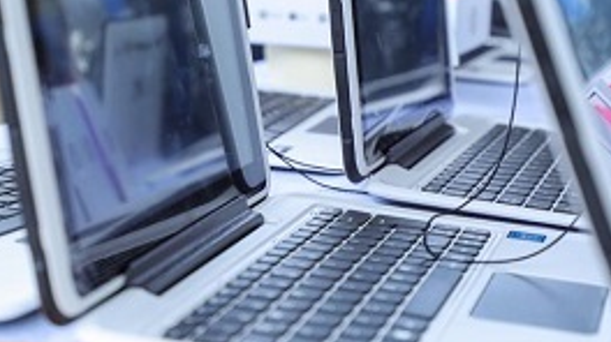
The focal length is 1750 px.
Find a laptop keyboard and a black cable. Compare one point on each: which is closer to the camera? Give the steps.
Laptop keyboard: at (339, 292), depth ≈ 71.4 cm
Black cable: at (508, 135), depth ≈ 101.7 cm
Comparison: 71.4 < 101.7
Answer: laptop keyboard
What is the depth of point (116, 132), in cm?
72.2
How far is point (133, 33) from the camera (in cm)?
74.2
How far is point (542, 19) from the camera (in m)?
0.572
